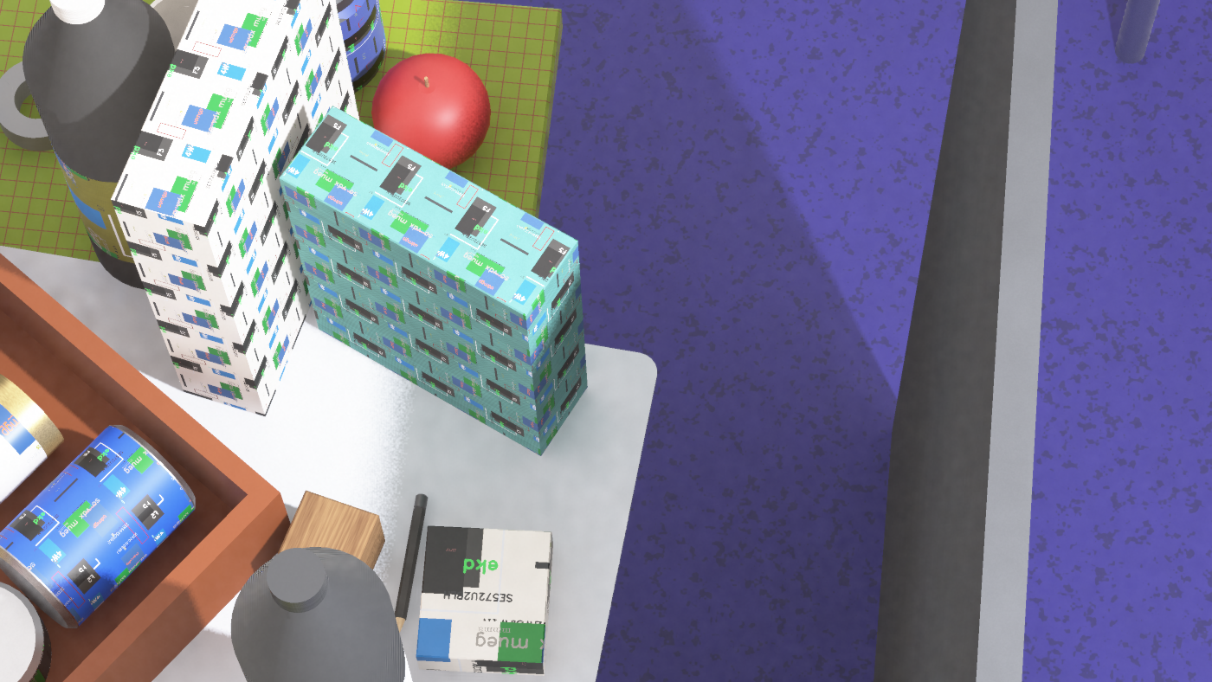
Depth-wise, the pencil at pixel <410, 559> or the bottle at pixel <317, 621>: which comes first?
[A] the bottle
[B] the pencil
=> [A]
what depth is pixel <558, 353> at
[A] 184 cm
[B] 353 cm
=> [A]
Which one is closer up, pixel <551, 88> or the box at pixel <439, 279>?
[A] the box at pixel <439, 279>
[B] pixel <551, 88>
=> [A]
camera to pixel <958, 616> distance pls
[A] 62 cm
[B] 96 cm
[C] 237 cm
[D] 151 cm
=> [D]
what is distance between the pencil at pixel <410, 559> and pixel <100, 390>
[A] 43 cm
[B] 23 cm
[C] 12 cm
[D] 83 cm
=> [B]
What depth would a depth sensor at the camera report for pixel <124, 646>?
[A] 346 cm
[B] 94 cm
[C] 180 cm
=> [C]
